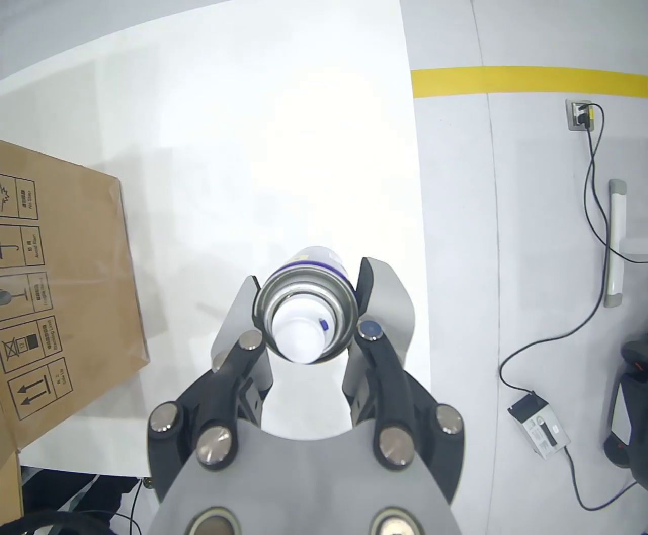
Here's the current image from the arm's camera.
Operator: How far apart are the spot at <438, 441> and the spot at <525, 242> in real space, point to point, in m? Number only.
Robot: 1.109
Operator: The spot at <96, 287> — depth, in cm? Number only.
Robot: 24.4
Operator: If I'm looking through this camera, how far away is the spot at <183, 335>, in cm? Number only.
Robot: 30.3
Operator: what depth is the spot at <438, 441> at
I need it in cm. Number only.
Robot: 6.1
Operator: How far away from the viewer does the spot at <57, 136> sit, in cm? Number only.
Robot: 28.7
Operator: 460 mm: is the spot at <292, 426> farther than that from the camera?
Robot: no
